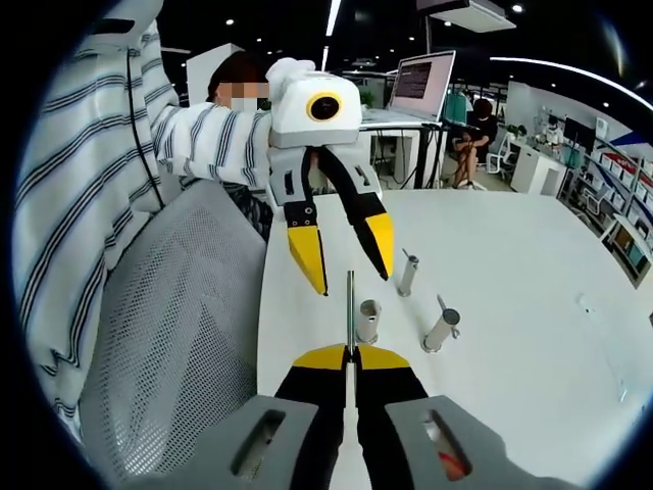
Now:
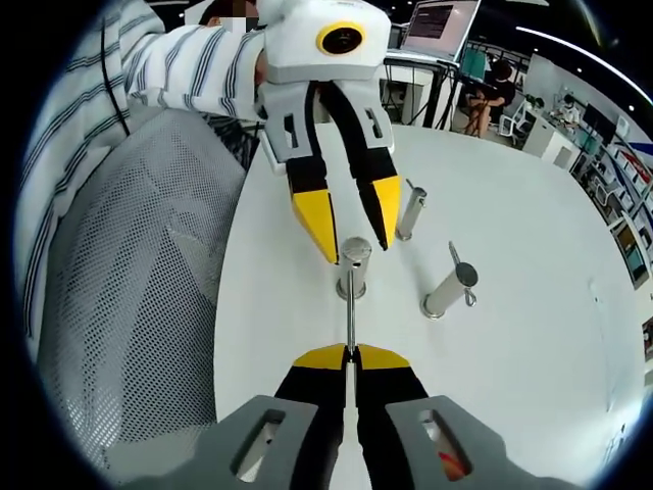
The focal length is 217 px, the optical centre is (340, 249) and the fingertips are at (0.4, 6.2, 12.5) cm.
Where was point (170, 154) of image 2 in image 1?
[204, 226]
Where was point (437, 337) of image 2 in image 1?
[437, 366]
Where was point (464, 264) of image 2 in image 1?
[449, 310]
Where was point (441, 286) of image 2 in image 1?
[435, 328]
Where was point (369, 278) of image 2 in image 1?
[379, 330]
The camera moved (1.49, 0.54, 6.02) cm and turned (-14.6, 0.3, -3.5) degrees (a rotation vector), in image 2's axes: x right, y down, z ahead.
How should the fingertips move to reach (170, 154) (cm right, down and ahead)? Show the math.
Same point in image 1: (204, 226)
Lens distortion: too large to triangulate
Depth by eye ~ 17.4 cm
Right of the camera ~ -19.6 cm
Down from the camera ~ -11.0 cm
Offset = (right, down, depth) - fingertips = (-19.6, -11.0, 17.4) - (0.4, 6.2, 12.5) = (-20.0, -17.2, 4.9) cm
Between the fingers? no
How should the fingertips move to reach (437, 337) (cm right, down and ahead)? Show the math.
Same point in image 1: (437, 366)
Lens distortion: too large to triangulate
Depth by eye ~ 16.6 cm
Right of the camera ~ 8.5 cm
Down from the camera ~ 7.7 cm
Offset = (right, down, depth) - fingertips = (8.5, 7.7, 16.6) - (0.4, 6.2, 12.5) = (8.1, 1.5, 4.1) cm
Between the fingers? no
